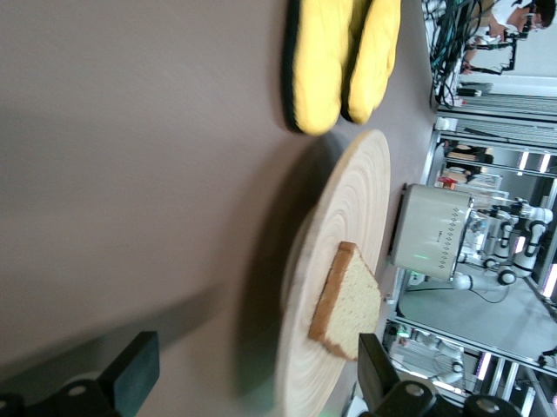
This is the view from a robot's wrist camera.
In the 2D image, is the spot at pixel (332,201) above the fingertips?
Yes.
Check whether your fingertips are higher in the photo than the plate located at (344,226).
No.
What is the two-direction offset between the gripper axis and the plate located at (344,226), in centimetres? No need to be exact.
7 centimetres right and 4 centimetres up.
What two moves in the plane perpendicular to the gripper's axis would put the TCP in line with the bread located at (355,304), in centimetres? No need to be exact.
8 centimetres right and 5 centimetres down.
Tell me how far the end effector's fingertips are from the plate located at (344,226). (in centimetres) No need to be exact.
16 centimetres.
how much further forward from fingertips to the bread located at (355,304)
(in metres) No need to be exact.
0.17 metres.
